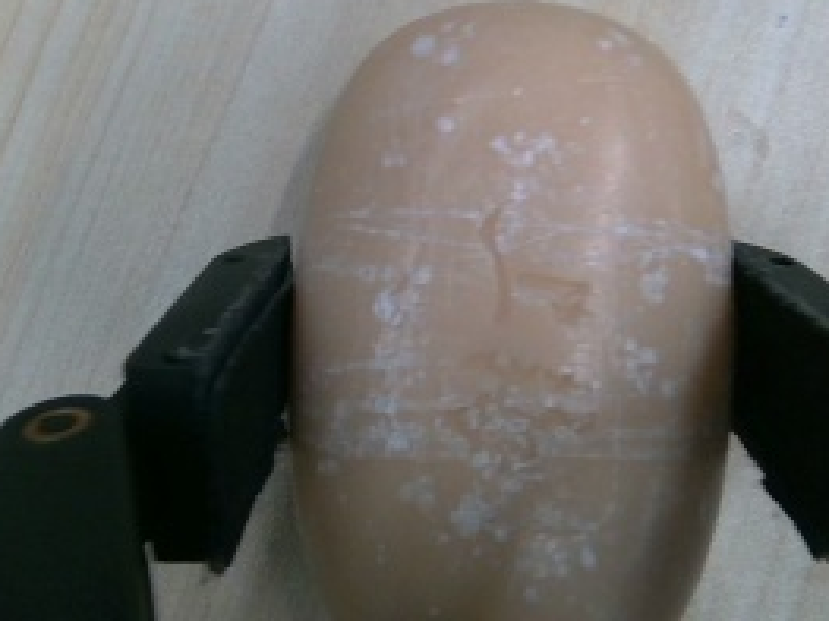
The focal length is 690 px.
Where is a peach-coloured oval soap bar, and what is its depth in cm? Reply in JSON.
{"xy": [512, 323], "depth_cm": 7.2}
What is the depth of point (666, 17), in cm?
11.3
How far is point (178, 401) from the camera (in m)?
0.064
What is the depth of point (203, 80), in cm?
11.2
